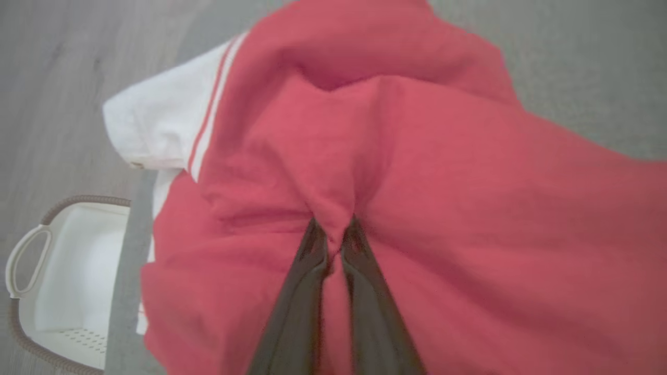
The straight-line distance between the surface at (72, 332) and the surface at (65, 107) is 61.1 cm.
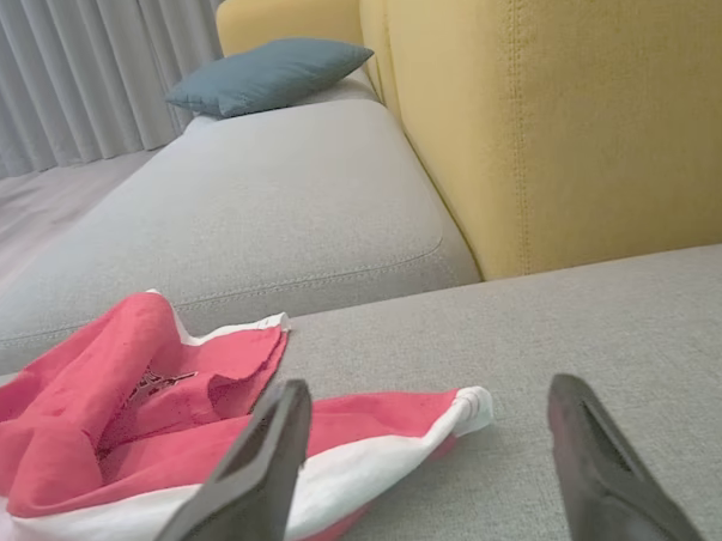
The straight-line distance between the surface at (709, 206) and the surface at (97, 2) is 361.9 cm.
